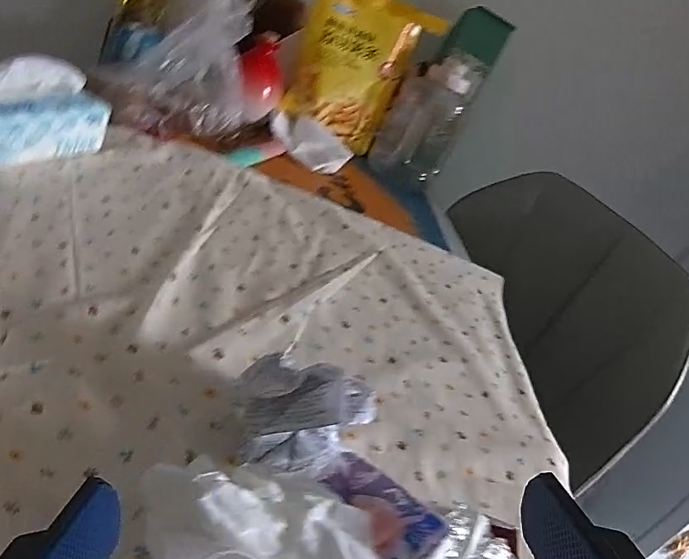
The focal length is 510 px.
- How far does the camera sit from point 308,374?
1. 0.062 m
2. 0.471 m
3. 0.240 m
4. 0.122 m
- 3
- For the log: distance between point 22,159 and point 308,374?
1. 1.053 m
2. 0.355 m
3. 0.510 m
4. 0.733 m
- 2
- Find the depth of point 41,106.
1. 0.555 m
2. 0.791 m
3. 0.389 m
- 3
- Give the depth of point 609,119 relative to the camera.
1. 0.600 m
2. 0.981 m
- 2
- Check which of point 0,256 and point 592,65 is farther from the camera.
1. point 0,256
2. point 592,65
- 2
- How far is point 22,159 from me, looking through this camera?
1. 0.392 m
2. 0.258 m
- 1
